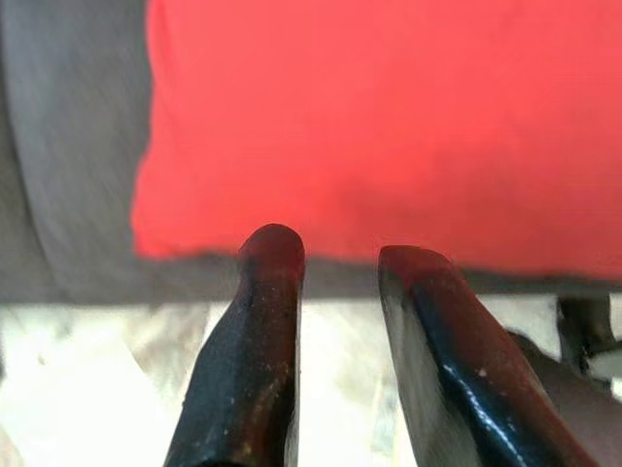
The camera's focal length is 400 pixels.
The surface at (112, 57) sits 24 cm from the camera.
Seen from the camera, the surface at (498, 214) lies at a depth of 22 cm.
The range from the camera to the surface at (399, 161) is 21 cm.
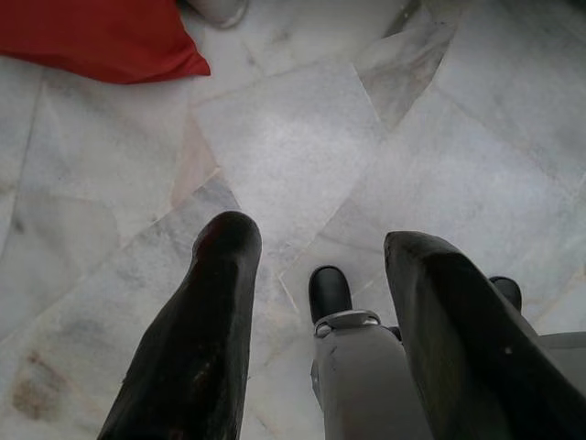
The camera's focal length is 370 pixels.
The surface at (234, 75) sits 66 cm from the camera.
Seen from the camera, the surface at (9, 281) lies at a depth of 66 cm.
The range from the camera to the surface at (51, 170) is 66 cm.
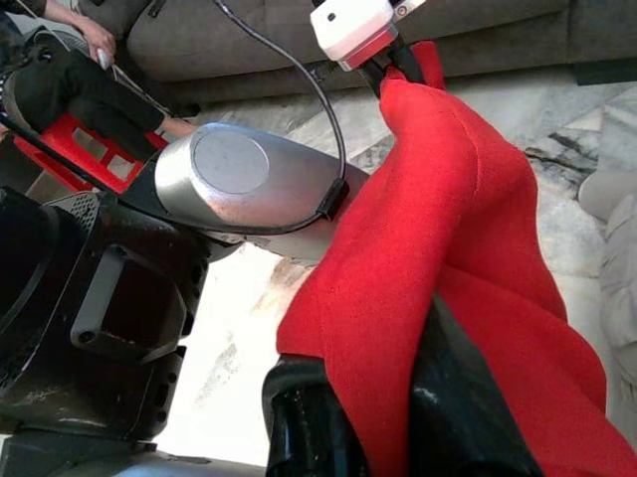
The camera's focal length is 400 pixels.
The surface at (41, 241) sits 18 cm from the camera.
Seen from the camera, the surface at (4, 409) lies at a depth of 17 cm.
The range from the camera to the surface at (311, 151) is 31 cm.
